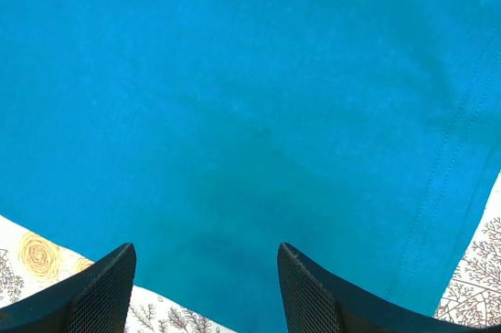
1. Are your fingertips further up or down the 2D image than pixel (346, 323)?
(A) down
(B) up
B
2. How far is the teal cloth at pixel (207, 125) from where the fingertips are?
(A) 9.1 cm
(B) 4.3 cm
A
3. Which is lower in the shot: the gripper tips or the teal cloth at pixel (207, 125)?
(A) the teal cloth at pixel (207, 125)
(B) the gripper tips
B
